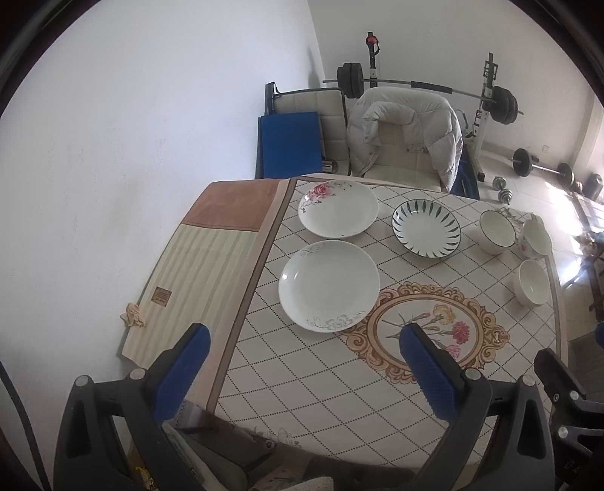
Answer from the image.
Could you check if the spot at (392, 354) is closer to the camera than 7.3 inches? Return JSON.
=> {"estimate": false}
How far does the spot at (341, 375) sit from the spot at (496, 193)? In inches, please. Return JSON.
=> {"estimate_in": 74.6}
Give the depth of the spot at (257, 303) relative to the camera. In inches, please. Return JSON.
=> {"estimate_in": 19.4}
